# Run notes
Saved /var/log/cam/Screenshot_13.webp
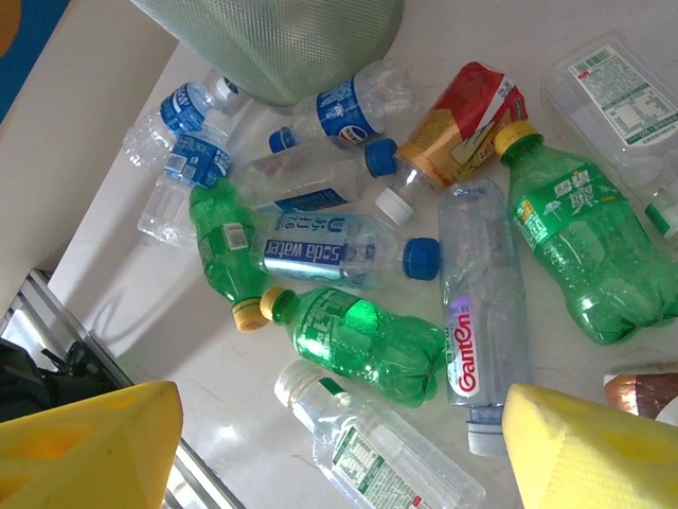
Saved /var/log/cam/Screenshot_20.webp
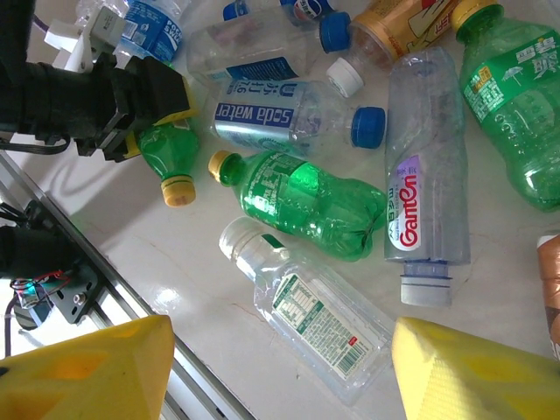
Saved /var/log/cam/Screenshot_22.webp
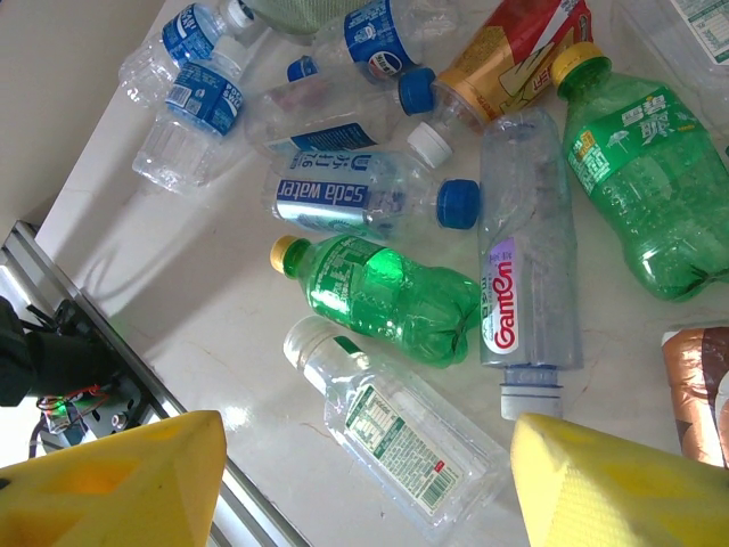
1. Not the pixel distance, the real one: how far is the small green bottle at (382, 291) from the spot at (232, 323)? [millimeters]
181 mm
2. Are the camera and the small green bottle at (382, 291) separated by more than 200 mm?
Yes
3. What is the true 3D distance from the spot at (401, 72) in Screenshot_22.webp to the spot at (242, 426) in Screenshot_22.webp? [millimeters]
317 mm
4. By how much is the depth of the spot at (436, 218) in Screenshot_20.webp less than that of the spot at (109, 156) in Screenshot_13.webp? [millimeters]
474 mm
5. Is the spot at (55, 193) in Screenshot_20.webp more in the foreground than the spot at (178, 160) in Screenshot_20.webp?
No
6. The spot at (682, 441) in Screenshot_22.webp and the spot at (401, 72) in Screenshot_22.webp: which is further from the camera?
The spot at (401, 72) in Screenshot_22.webp
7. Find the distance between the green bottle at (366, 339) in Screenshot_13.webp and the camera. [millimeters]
293 mm
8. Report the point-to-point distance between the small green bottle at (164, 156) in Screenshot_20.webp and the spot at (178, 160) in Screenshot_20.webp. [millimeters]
13 mm
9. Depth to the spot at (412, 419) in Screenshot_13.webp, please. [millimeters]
315 mm
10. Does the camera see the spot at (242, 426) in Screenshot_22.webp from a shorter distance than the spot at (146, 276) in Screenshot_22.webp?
Yes
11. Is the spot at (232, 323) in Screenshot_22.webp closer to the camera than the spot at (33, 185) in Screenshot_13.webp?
Yes
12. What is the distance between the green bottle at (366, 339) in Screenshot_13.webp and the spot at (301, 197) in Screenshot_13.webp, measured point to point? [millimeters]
148 mm
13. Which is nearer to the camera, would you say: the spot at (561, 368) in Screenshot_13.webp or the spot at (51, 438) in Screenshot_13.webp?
The spot at (51, 438) in Screenshot_13.webp
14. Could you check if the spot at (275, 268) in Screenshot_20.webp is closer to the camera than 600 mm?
Yes
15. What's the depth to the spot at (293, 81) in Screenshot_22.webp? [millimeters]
366 mm
